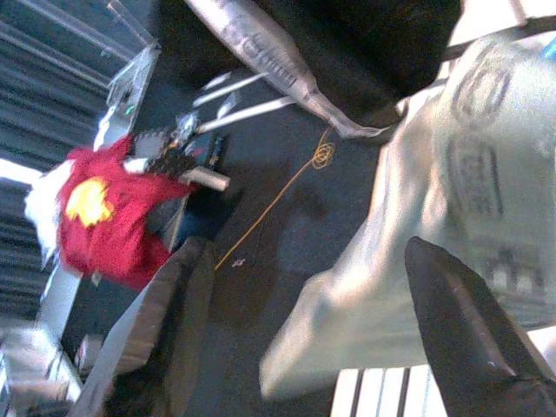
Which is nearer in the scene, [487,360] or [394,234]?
[487,360]

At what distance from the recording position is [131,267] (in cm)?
111.8

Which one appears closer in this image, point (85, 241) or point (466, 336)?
point (466, 336)

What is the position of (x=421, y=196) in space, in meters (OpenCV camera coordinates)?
(0.047, -0.004, 0.117)

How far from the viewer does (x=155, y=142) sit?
1223mm

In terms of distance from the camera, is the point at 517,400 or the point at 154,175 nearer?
the point at 517,400

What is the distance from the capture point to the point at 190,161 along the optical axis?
1.158 metres

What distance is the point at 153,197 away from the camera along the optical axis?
1.160 meters

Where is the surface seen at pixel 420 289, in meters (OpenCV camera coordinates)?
(0.038, 0.022, 0.096)

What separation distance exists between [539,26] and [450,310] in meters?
0.934

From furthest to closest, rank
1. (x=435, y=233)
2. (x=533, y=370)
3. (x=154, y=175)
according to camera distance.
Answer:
(x=154, y=175)
(x=435, y=233)
(x=533, y=370)

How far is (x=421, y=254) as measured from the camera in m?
0.098

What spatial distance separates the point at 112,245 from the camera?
1.152 metres

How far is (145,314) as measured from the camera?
6.9 cm

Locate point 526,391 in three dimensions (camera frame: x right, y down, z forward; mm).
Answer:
(43, 32, 61)

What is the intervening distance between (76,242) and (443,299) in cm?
144.4

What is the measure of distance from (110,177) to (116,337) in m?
1.293

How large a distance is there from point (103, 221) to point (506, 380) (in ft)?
4.262

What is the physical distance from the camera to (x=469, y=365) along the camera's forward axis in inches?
2.74

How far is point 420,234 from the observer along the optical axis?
4.66 inches

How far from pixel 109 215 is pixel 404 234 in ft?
4.079

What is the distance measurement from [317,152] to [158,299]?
116.3 cm

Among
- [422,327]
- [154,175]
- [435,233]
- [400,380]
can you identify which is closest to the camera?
[422,327]
